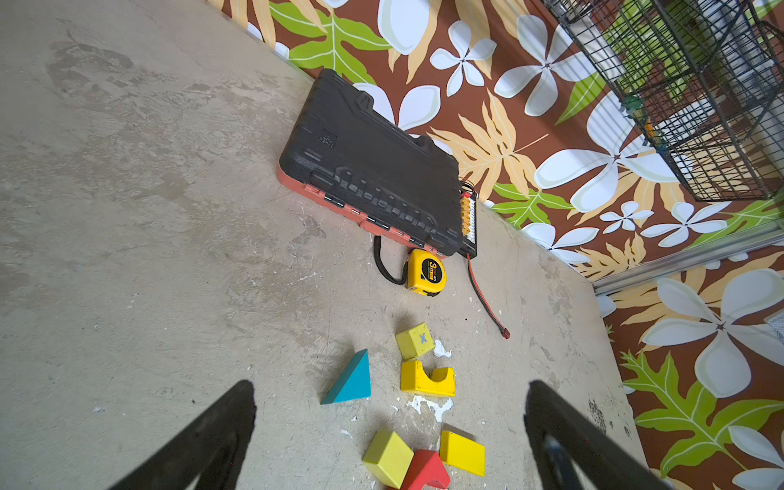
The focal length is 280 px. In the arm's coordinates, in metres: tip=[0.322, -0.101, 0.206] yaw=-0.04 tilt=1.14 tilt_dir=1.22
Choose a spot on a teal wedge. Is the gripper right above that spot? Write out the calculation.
Teal wedge: pixel (350, 380)
Going straight down, the gripper lands at: (256, 423)
Error right in the picture ≈ 0.068 m
Error up in the picture ≈ 0.032 m
Picture right, in the arm's axes = (cos(yaw), sin(yaw)) = (cos(-0.04), sin(-0.04)) = (0.999, -0.040)
Picture up, in the arm's axes = (-sin(yaw), cos(yaw)) = (0.040, 0.999)
Move = error right × picture right + error up × picture up = 0.068 × (0.999, -0.040) + 0.032 × (0.040, 0.999) = (0.069, 0.029) m
New position = tip + move = (0.322, -0.101) + (0.069, 0.029) = (0.391, -0.072) m
Distance to move = √(0.069² + 0.029²) = 0.075 m
Lined up (within 0.02 m)? 0.075 ≥ 0.02, so no
